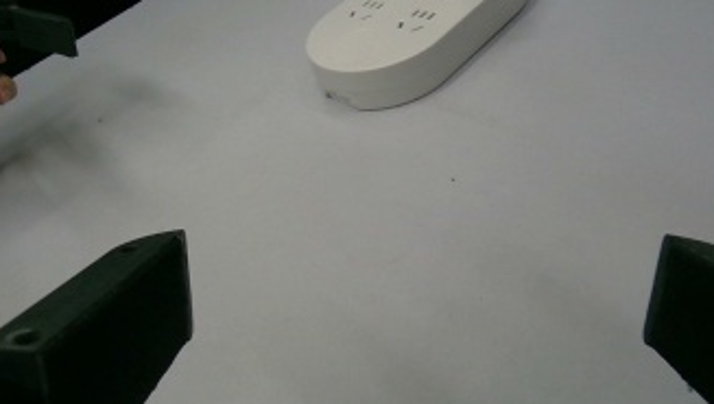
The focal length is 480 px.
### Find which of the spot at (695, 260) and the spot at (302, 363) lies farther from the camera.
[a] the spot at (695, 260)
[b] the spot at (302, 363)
b

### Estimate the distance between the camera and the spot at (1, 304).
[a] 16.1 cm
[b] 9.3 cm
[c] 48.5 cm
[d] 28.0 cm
d

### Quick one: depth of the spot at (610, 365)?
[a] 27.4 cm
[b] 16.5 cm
b

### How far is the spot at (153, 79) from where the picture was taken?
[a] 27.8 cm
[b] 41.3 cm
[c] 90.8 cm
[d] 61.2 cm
b

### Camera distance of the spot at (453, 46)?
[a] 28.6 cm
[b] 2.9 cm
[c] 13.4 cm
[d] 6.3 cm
a

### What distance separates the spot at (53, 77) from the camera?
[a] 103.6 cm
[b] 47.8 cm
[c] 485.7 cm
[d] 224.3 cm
b

